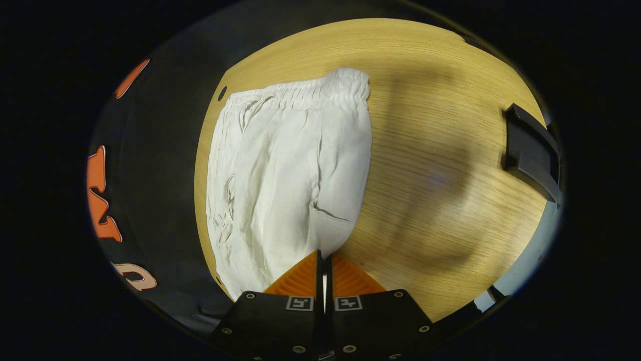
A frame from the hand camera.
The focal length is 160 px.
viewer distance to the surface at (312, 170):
12.6 cm.
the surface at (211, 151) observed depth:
29.1 cm.
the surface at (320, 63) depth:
14.2 cm.
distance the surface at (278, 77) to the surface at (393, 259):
28.9 cm.
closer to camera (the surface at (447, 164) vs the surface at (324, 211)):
The surface at (447, 164).
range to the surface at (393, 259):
10.5 cm.
